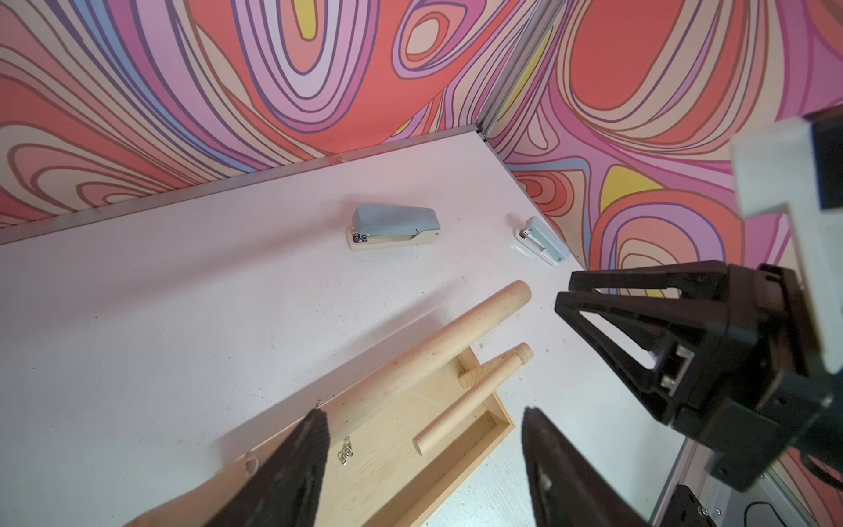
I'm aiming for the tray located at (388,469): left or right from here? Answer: Left
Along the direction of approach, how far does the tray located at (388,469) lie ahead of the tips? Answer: 14.2 centimetres
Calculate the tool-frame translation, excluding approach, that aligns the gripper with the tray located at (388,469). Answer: 4.0 centimetres left and 27.5 centimetres down
